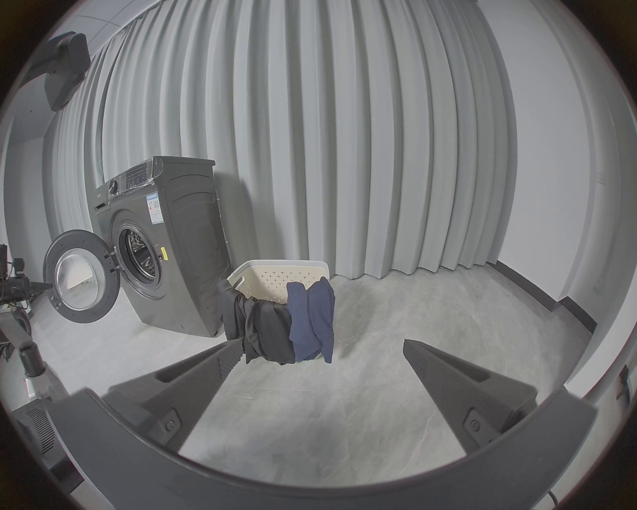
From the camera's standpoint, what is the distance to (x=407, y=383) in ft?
1.700

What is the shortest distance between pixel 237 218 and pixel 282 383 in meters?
0.951

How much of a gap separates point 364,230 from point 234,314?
2.889 ft

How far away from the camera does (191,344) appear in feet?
2.269

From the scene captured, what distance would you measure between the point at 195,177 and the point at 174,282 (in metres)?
0.465

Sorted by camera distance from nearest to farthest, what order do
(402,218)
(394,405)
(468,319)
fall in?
(394,405), (468,319), (402,218)

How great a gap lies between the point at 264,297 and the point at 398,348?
0.672 metres

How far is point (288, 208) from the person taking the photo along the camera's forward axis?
39.46 inches

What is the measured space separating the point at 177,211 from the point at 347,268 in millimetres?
1018

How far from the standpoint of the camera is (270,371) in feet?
1.995

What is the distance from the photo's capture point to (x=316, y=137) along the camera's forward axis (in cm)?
83.7

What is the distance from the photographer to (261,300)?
527mm

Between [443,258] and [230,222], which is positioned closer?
[230,222]

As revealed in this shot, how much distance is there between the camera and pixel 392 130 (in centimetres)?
80.2

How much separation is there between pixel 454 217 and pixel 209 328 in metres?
1.685

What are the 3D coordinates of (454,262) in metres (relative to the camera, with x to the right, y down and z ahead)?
(1.091, 0.057, 1.175)

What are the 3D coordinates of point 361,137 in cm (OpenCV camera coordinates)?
(24.1, -65.7, 84.2)

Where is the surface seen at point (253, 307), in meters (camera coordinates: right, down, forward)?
(-0.201, 0.162, 0.498)

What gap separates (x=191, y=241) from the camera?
636 mm

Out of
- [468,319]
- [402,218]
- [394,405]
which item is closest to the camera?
[394,405]

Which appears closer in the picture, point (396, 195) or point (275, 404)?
point (275, 404)

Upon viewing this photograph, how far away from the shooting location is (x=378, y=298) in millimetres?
1010

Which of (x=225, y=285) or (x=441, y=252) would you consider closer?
(x=225, y=285)
